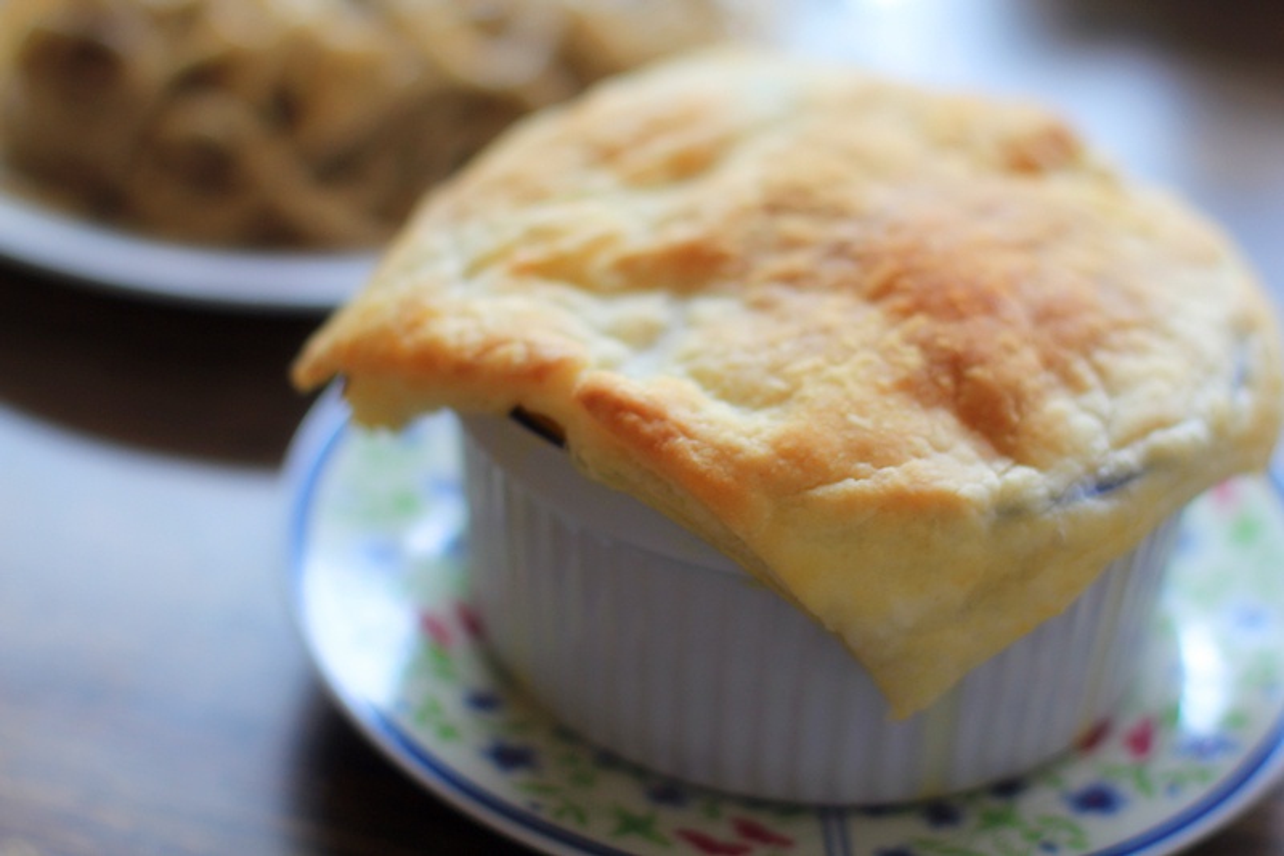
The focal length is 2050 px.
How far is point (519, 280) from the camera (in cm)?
29.0
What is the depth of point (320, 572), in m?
0.322
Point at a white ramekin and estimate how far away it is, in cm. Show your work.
Pixel: (753, 649)
Endpoints: (474, 577), (1085, 731)
Apparent size = √((1085 - 474)² + (731 - 577)²) = 630 px
Real size ≈ 8.7 cm
Distance = focal length × real size / apparent size = 2050 × 8.7 / 630 = 28.3 cm
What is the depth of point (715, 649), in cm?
27.7
